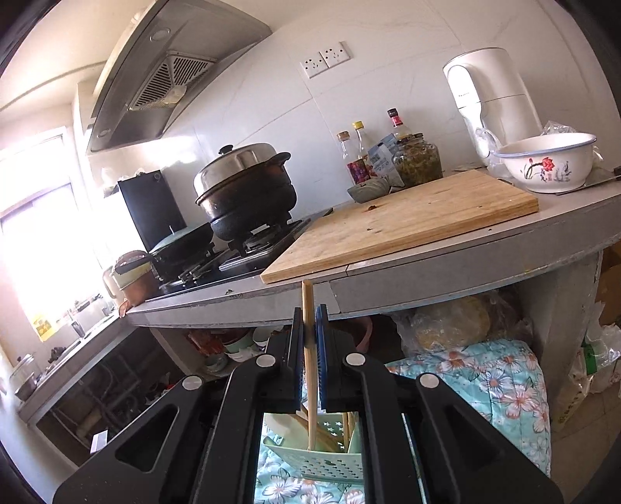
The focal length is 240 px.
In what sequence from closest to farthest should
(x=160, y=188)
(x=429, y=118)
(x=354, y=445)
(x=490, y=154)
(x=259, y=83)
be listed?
(x=354, y=445), (x=490, y=154), (x=429, y=118), (x=259, y=83), (x=160, y=188)

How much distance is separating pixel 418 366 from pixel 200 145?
1.231 meters

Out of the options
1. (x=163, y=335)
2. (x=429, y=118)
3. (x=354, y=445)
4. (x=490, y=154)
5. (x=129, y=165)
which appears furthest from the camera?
(x=129, y=165)

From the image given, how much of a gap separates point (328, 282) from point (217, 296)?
0.259 m

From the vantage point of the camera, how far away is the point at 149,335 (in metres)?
1.260

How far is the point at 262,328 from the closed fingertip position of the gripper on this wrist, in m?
0.829

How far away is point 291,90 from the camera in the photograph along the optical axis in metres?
0.740

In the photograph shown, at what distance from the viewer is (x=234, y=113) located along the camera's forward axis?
2.846ft

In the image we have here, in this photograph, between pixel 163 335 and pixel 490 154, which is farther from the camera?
pixel 163 335

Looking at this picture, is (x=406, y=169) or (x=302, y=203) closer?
(x=406, y=169)

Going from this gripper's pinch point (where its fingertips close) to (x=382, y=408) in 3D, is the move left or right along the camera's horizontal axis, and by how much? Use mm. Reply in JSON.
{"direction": "right", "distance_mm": 19}

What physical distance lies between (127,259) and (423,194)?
3.691ft

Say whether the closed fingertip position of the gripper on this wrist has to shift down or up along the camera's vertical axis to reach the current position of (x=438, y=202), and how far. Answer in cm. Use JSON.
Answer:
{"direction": "up", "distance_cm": 12.6}

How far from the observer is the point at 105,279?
109.9cm

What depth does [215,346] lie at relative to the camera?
101.4cm

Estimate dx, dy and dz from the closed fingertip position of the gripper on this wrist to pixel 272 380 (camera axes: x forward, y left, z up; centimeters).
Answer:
(-5.6, 1.3, -0.6)

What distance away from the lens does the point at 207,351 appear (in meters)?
1.025

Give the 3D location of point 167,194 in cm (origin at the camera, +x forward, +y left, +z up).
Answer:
(118.4, 81.9, 35.7)

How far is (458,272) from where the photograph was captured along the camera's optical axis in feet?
0.842

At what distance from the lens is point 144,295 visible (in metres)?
0.903

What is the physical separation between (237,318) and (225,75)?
1.017m

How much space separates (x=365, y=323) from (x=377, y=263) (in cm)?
46.5

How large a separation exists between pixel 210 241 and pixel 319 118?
64.7 centimetres

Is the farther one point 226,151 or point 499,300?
point 226,151

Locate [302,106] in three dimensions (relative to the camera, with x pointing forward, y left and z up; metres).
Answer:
(0.756, 0.020, 0.554)

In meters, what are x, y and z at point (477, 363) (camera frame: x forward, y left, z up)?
(0.339, -0.325, -0.205)

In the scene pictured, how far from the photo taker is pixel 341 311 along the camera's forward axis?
35.2cm
